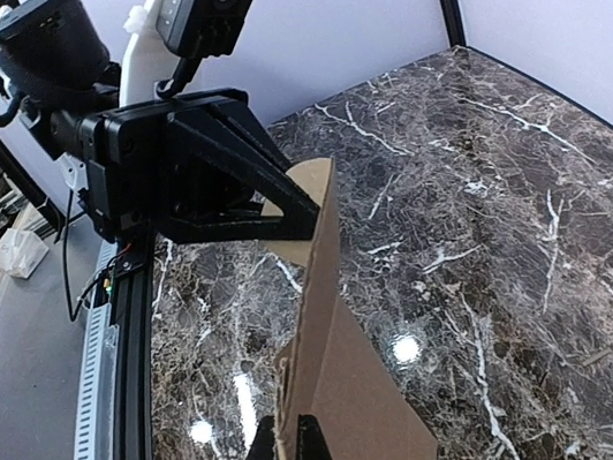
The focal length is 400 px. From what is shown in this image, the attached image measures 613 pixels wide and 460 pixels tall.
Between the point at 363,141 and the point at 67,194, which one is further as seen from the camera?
the point at 67,194

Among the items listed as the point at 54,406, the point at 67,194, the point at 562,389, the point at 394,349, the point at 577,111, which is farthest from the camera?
the point at 67,194

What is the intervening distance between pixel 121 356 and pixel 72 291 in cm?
23.9

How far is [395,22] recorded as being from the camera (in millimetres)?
751

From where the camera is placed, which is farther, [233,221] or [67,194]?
[67,194]

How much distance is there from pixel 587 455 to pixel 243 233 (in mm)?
312

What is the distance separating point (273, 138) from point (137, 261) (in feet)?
1.086

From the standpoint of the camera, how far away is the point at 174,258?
0.577 meters

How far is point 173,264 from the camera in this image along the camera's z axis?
567 mm

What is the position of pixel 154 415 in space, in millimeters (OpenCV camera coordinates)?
(-169, 210, 390)

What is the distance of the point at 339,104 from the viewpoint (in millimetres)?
729

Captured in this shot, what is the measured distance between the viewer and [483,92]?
0.597 meters

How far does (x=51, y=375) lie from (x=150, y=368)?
0.669 ft

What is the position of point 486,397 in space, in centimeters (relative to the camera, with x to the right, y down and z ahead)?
(15.6, 14.2, 29.4)

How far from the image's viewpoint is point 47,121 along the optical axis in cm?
22.2

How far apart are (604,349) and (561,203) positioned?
0.187 meters

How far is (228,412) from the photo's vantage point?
36.9cm

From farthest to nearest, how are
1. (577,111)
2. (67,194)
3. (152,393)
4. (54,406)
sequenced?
(67,194) → (577,111) → (54,406) → (152,393)

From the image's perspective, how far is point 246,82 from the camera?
75.0 centimetres

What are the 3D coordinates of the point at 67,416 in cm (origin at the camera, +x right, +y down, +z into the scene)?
(-31.8, 25.2, 42.1)

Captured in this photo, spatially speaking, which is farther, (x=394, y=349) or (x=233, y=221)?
(x=394, y=349)

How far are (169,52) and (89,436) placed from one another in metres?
0.457

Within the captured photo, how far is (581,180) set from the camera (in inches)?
15.93
